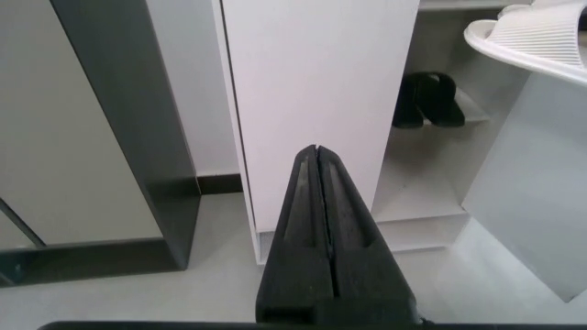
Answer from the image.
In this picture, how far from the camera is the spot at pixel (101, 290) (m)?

0.737 m

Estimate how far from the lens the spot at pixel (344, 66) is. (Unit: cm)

43.2 cm

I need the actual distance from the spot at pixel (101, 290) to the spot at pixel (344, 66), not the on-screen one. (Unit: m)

0.763 m

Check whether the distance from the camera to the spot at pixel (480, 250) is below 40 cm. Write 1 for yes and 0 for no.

0

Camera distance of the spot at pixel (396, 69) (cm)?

44.2 cm

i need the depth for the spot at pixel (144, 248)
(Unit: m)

0.693 m

